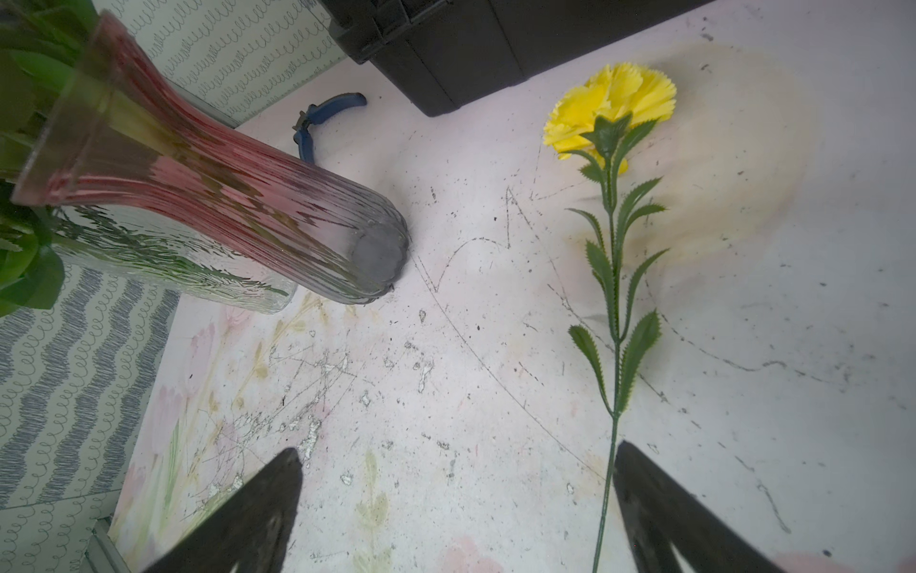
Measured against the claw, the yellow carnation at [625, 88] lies right.
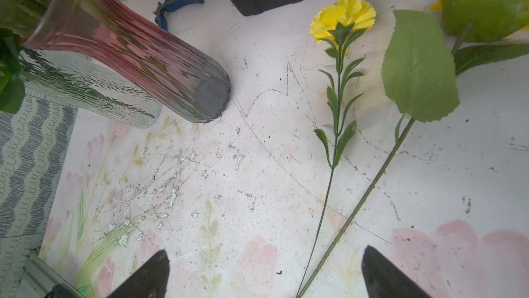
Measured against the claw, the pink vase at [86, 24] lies left.
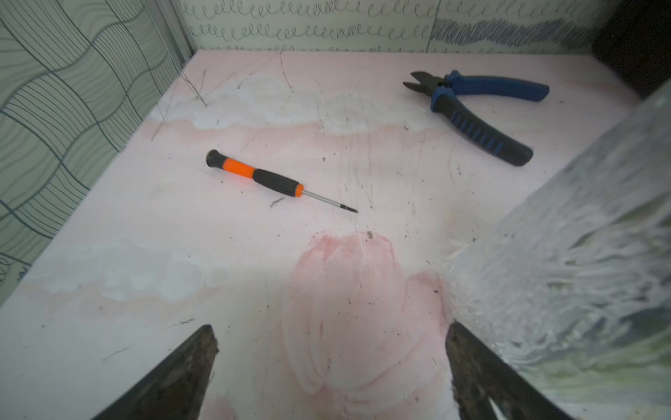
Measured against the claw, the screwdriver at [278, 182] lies left.
